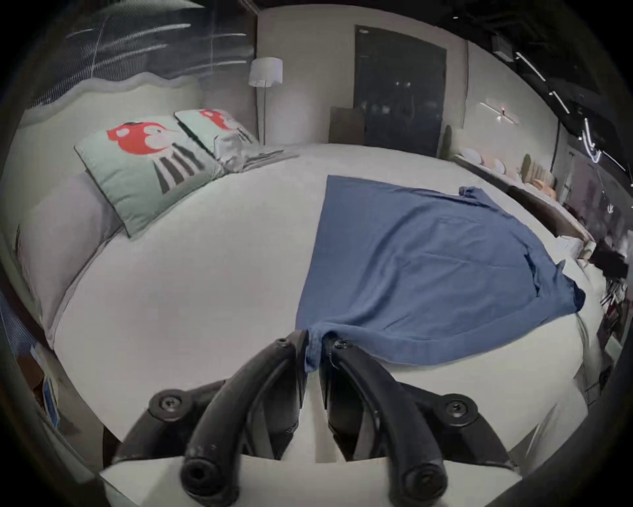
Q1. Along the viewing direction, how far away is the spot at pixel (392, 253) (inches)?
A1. 9.7 in.

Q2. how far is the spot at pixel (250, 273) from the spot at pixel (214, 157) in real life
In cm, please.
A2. 67.0 cm.

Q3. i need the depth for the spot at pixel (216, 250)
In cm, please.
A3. 25.5 cm.

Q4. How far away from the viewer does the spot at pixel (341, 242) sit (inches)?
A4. 10.8 in.

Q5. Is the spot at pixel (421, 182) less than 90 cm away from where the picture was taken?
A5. Yes.

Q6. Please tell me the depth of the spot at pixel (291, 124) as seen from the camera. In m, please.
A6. 2.220 m.

